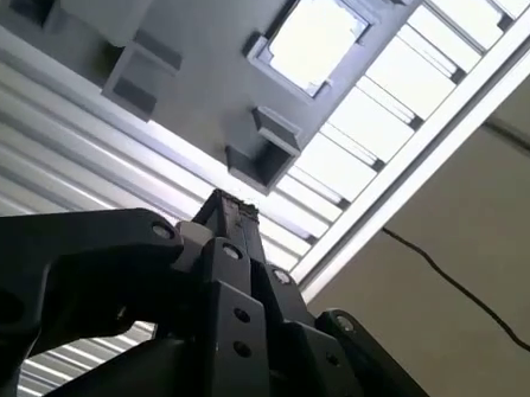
Q1. Quick check: width of the bright square? Measure in centimeters.
A1. The estimated width of the bright square is 4.2 cm.

Q2. What distance is the bright square from the camera at? Measure in centimeters.
A2. The image puts the bright square at a depth of 28.7 cm.

